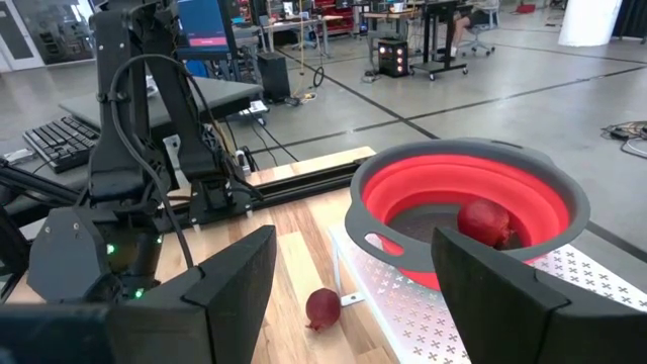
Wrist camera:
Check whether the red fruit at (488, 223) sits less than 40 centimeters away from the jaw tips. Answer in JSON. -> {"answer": true}
